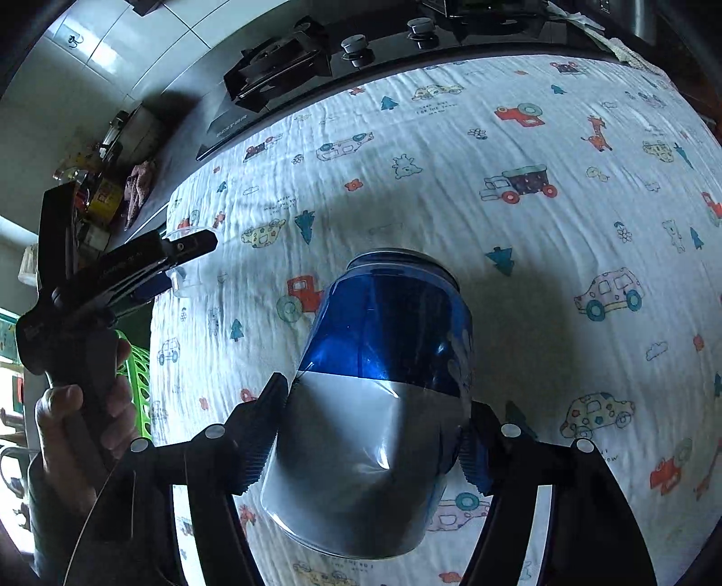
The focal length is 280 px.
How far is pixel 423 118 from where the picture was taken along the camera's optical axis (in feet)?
0.63

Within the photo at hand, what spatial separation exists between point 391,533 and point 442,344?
63mm

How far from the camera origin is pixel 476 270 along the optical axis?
14.7 cm

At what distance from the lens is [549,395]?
0.376 feet

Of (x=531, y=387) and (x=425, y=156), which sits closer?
(x=531, y=387)

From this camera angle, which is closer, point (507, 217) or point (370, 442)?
point (370, 442)

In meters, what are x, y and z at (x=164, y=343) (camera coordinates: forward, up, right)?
(0.251, -0.040, -0.216)

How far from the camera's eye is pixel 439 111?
0.618ft

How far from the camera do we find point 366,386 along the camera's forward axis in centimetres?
8.2

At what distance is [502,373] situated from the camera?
12.8 centimetres

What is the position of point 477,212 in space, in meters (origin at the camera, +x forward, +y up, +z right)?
(0.155, 0.059, 0.073)

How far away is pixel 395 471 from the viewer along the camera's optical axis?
0.231 ft

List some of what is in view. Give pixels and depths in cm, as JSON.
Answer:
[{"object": "can", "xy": [378, 405], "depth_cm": 7.9}]

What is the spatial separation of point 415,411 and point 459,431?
0.064ft

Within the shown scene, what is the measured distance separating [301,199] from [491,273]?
0.16 metres

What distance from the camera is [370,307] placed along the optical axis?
83 millimetres

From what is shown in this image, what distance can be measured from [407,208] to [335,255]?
0.06 meters

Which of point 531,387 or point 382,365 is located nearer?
point 382,365
